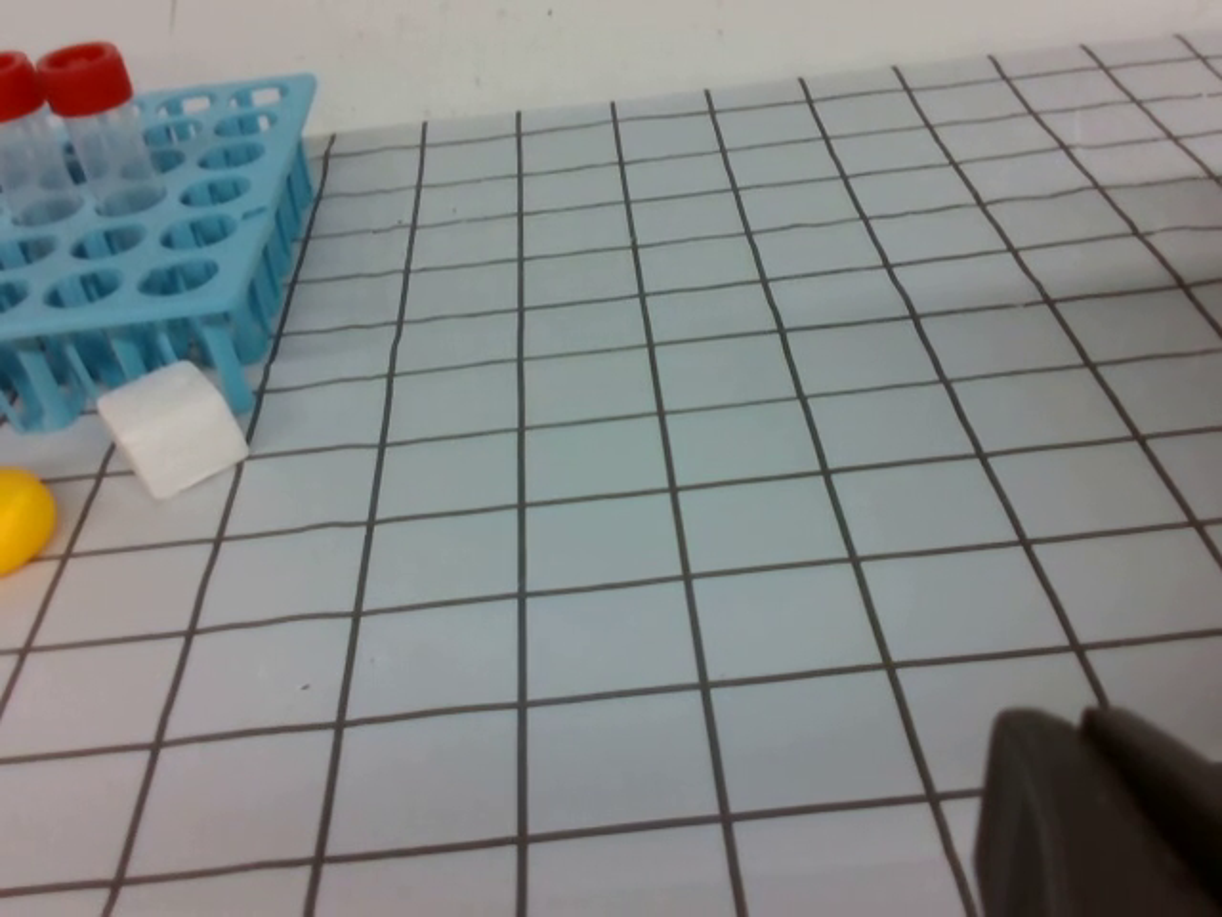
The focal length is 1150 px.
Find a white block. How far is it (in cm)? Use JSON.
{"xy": [167, 419], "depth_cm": 37.6}
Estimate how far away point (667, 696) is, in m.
0.309
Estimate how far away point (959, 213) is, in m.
0.489
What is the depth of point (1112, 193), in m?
0.491
